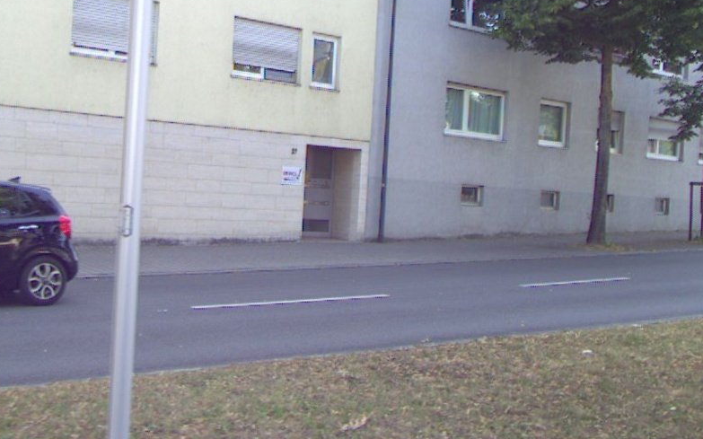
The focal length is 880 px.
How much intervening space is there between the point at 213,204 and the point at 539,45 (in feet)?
33.2

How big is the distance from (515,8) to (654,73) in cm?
1135

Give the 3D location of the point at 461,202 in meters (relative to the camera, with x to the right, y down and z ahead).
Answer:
(2.84, -0.46, 24.73)

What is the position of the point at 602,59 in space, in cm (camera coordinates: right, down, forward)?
(650, -409, 2479)

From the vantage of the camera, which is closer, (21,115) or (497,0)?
(21,115)

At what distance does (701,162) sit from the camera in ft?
114

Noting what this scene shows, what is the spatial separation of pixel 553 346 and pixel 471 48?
1751 centimetres

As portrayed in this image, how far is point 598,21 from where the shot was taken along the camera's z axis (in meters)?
23.0

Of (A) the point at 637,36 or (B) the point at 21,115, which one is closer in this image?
(B) the point at 21,115

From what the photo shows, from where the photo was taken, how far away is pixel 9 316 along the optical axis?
8868mm

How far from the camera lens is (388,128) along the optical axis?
73.8ft

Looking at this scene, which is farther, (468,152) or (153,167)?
(468,152)

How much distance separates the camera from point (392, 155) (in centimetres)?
2265

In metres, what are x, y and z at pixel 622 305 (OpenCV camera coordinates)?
(3.33, 1.03, 11.98)

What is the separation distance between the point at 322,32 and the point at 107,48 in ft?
18.9

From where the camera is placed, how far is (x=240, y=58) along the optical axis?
64.2 ft

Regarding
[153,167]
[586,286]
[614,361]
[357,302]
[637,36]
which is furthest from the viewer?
[637,36]

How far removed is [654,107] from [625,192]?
3.05 metres

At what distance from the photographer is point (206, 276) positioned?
13.5 metres

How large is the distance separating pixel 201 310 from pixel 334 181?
502 inches

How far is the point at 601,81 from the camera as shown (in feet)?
81.6

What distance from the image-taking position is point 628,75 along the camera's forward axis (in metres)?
30.6

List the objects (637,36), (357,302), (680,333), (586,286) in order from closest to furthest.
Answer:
1. (680,333)
2. (357,302)
3. (586,286)
4. (637,36)
